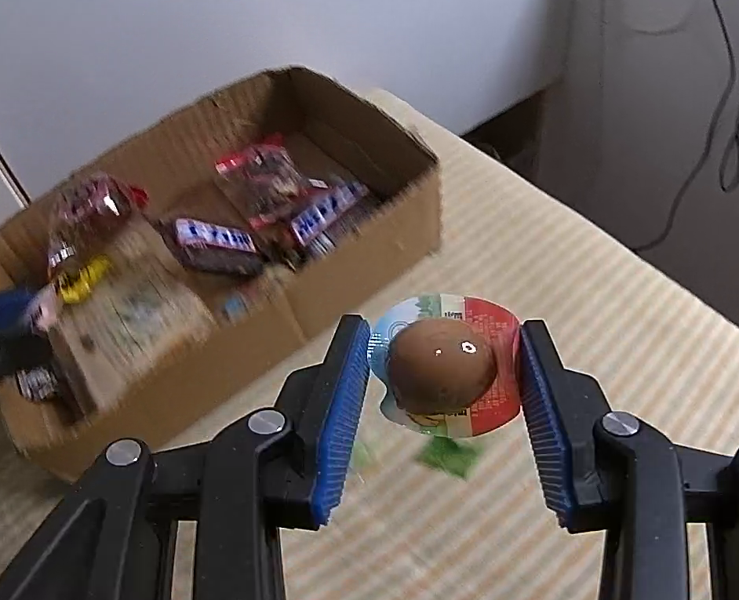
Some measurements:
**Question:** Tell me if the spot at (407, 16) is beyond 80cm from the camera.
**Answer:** Nope

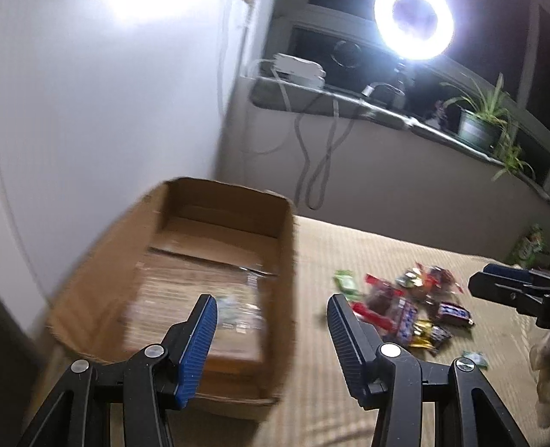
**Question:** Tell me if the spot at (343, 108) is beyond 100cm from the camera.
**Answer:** Nope

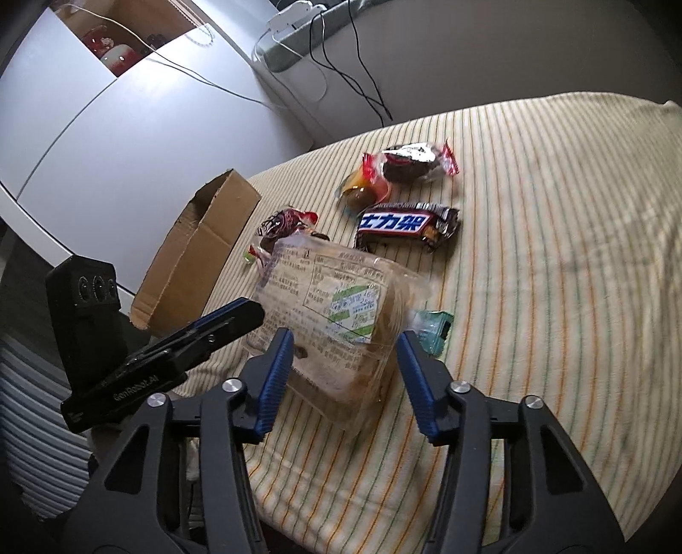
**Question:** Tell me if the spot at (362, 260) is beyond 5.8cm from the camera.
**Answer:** Yep

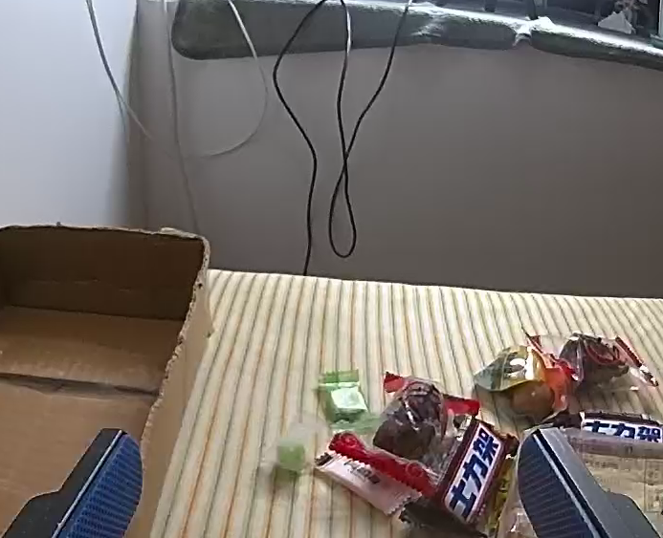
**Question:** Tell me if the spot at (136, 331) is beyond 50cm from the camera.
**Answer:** Nope

